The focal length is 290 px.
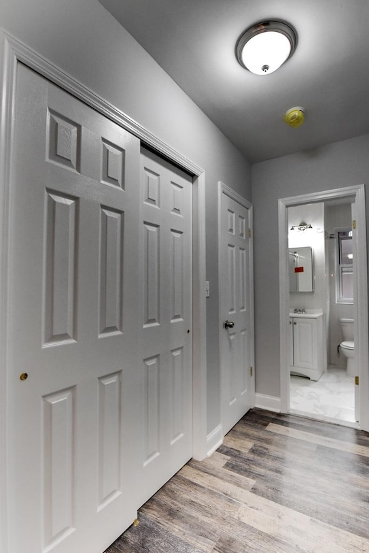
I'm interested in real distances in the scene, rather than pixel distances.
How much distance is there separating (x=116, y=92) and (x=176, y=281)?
1073mm

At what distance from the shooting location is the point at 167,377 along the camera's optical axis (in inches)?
70.3

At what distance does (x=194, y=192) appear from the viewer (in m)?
2.06

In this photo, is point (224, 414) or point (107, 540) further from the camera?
point (224, 414)

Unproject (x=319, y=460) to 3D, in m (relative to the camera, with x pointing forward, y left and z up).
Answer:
(1.93, -0.93, -1.27)

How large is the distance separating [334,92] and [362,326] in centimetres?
178

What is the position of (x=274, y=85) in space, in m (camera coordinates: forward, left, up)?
(1.85, -0.58, 1.23)

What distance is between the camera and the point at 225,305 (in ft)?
7.65

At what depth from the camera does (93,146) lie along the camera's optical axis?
1.31 metres

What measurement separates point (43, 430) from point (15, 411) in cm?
16

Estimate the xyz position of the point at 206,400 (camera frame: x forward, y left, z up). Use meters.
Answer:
(2.02, -0.16, -0.88)

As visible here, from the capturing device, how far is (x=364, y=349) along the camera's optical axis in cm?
232

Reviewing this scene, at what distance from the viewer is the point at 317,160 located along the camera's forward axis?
2.62 metres

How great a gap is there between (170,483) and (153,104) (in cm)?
226

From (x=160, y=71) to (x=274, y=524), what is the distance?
8.39 ft

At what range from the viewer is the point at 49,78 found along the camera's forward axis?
44.7 inches

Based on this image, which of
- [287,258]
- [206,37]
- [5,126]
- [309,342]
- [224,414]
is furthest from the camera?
[309,342]

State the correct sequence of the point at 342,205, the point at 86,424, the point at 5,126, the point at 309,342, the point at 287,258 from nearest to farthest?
1. the point at 5,126
2. the point at 86,424
3. the point at 287,258
4. the point at 309,342
5. the point at 342,205

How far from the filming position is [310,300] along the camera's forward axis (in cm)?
404

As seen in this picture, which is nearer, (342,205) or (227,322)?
(227,322)

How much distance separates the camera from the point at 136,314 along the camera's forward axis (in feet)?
4.94

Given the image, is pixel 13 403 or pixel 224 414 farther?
pixel 224 414

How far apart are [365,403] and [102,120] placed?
2757 mm
